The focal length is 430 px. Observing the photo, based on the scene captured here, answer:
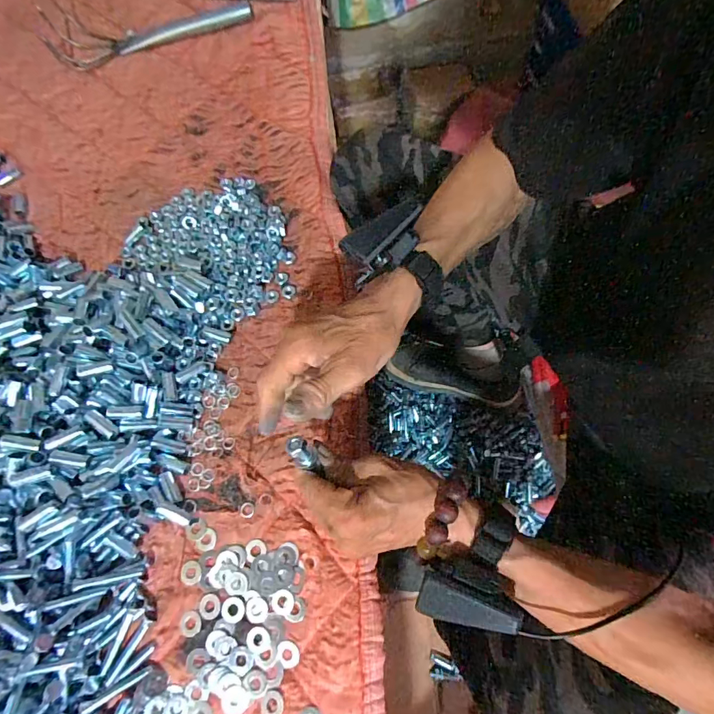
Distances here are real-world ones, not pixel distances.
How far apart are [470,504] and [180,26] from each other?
2.624 feet

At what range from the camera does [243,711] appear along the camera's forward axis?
356mm

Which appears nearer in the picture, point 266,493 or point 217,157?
point 266,493

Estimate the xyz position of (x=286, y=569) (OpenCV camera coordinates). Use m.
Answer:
(-0.066, 0.204, 0.398)

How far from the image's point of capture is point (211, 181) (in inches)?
23.12

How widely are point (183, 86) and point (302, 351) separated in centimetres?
54.8

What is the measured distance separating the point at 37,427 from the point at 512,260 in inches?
20.99

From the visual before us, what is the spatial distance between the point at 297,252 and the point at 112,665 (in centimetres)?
45.9

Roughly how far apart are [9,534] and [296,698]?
0.295 metres

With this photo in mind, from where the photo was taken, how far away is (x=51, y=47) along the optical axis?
25.37 inches

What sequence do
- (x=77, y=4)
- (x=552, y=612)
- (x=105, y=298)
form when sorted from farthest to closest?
(x=77, y=4) → (x=105, y=298) → (x=552, y=612)

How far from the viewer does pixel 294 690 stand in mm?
360

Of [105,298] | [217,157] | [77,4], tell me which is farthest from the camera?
[77,4]

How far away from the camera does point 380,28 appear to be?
1066 mm

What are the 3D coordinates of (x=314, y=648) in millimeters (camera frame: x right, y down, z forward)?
(-37, 262, 370)

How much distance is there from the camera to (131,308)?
463mm

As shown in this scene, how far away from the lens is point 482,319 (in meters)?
0.677

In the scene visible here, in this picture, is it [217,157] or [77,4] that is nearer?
[217,157]

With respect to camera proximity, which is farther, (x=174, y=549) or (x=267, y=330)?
(x=267, y=330)

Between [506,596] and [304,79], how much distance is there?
27.40 inches

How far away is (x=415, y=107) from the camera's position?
3.872ft

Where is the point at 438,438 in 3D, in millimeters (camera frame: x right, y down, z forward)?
(159, 160, 816)

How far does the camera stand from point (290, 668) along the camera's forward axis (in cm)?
36.6
